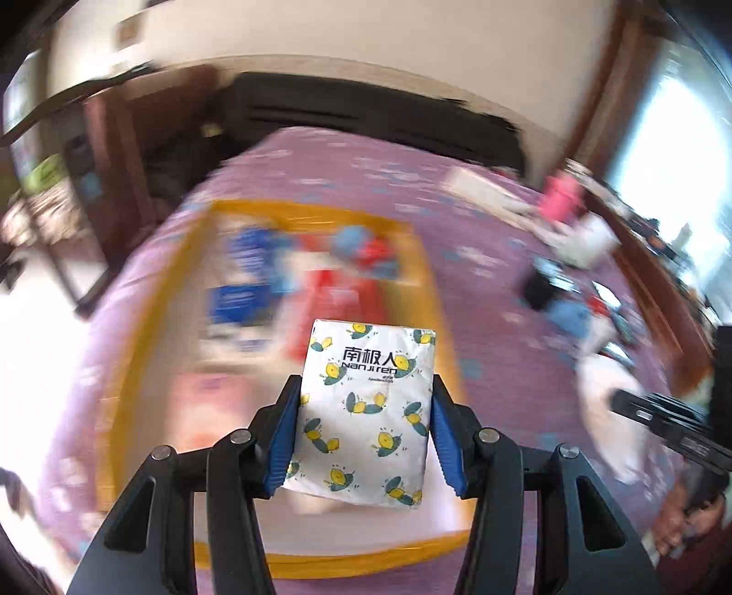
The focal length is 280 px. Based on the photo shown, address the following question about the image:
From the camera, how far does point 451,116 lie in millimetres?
1249

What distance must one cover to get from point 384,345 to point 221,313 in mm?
146

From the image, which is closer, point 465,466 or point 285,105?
point 465,466

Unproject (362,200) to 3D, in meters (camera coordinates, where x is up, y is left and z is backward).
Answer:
(0.163, 0.004, -0.406)

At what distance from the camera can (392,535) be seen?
0.141 meters

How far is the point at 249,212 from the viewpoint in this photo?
277 mm

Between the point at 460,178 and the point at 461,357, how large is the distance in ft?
1.609

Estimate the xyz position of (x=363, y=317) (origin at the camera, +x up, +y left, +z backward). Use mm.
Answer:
(-8, 2, -233)

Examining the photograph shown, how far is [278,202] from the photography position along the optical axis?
28.0 cm

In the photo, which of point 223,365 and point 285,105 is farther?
point 285,105

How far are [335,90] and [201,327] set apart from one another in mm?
1519

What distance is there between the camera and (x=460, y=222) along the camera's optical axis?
43.4 cm

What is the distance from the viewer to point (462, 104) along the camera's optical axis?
1311 mm

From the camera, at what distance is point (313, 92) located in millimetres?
1164

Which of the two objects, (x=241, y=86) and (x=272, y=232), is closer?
(x=272, y=232)

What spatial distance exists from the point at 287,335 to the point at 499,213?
0.506 meters

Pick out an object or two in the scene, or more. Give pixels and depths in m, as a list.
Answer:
- tissue pack [366,412]: 0.099 m
- purple floral bedspread [481,238]: 0.416 m
- yellow box [422,294]: 0.248 m

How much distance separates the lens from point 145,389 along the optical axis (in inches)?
6.16
